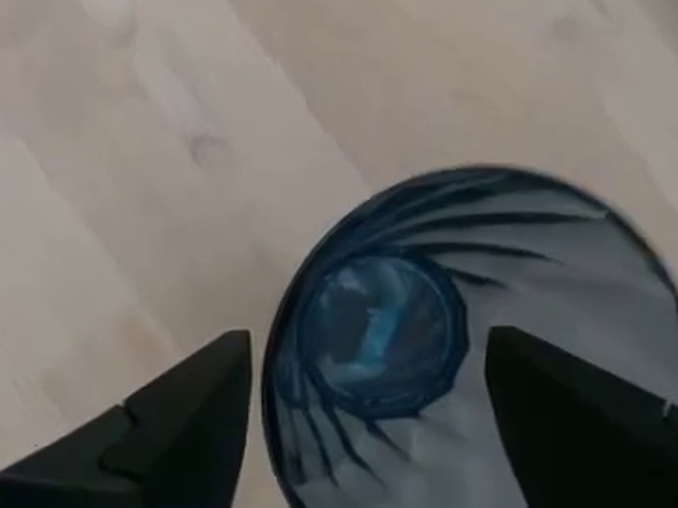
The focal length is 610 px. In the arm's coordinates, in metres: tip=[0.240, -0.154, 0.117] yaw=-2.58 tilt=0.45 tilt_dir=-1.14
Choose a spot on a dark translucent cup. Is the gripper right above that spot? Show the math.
Dark translucent cup: at (370, 421)
Spot straight below the gripper: (317, 324)
Error right in the image ≈ 0.021 m
Error up in the image ≈ -0.036 m
Image right, in the arm's axes = (cos(yaw), sin(yaw)) = (cos(-2.58), sin(-2.58)) = (-0.846, -0.533)
Image up, in the arm's axes = (-sin(yaw), cos(yaw)) = (0.533, -0.846)
Move = error right * image right + error up * image up = 0.021 * (-0.846, -0.533) + (-0.036) * (0.533, -0.846) = (-0.037, 0.019) m
Target = tip + move = (0.240, -0.154) + (-0.037, 0.019) = (0.203, -0.135) m
Length of the move = sqrt((-0.037)^2 + 0.019^2) = 0.042 m
Lined up (within 0.02 m)? 0.042 >= 0.02, so no
